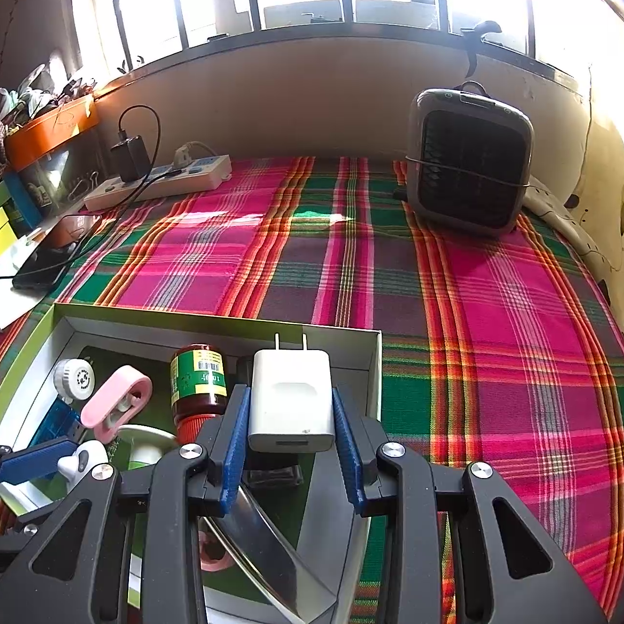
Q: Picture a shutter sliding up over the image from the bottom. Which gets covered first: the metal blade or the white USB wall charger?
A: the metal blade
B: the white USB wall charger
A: A: the metal blade
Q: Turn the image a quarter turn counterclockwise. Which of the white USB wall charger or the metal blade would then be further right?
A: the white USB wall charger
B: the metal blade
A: B: the metal blade
